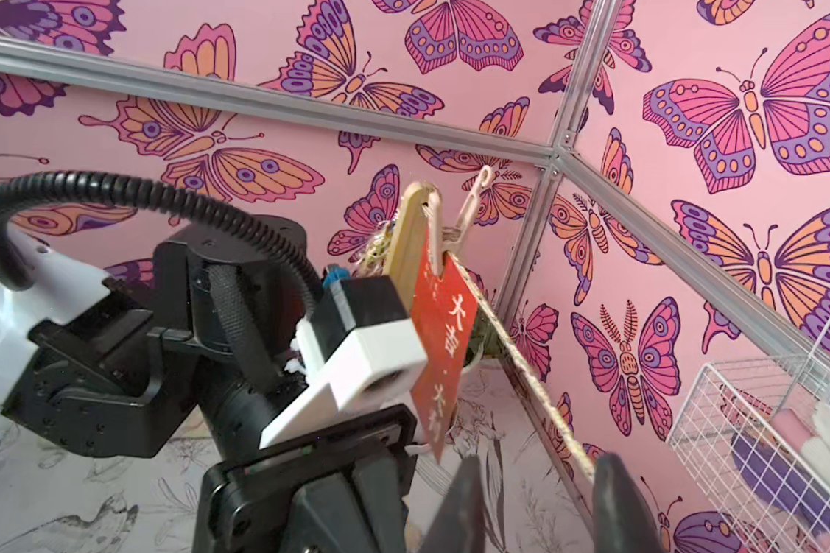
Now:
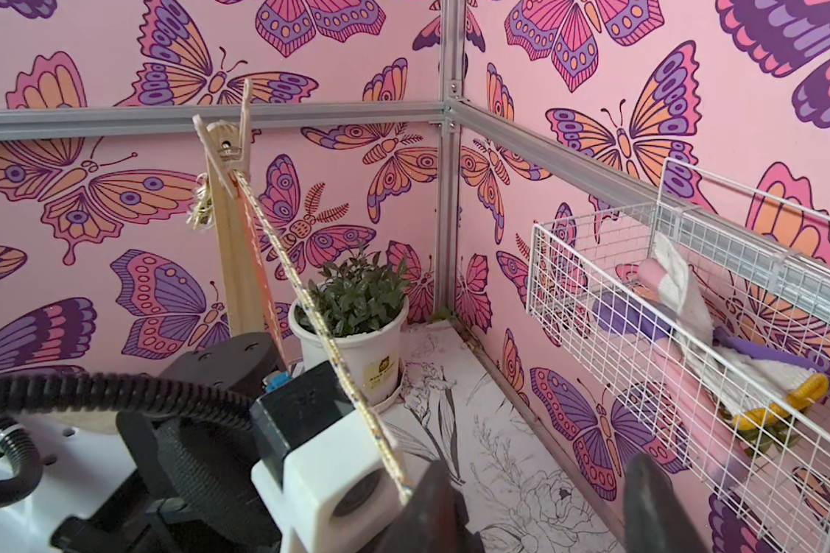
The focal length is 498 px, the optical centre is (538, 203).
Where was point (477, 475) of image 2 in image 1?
[522, 550]
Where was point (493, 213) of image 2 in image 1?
[579, 273]
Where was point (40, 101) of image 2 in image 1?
[193, 67]
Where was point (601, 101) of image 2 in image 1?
[746, 216]
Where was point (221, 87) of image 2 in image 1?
[357, 89]
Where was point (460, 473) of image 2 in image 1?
[506, 544]
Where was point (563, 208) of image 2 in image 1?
[668, 302]
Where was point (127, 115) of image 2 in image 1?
[267, 98]
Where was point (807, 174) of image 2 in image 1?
out of view
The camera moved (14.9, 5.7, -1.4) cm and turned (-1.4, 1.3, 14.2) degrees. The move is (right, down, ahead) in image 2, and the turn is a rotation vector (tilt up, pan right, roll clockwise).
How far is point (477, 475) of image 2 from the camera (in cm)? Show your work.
In image 1: (522, 550)
Lens distortion: small, but non-square pixels can throw off triangulation
Depth: about 67.5 cm
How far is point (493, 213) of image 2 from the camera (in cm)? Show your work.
In image 1: (579, 273)
Lens distortion: small
Without the rotation = (579, 273) rotated by (1.4, -1.3, -14.2) degrees = (582, 250)
Parallax in x = 582 - 493 = 89 px
Pixels from centre = 582 - 538 = 44 px
Depth = (focal length * move right - pixels from centre * move ahead) / parallax = (498 * 14.9 - 44 * (-1.4)) / 89 = (7420.2 - (-61.6)) / 89 = 7481.8 / 89 = 84.1 cm
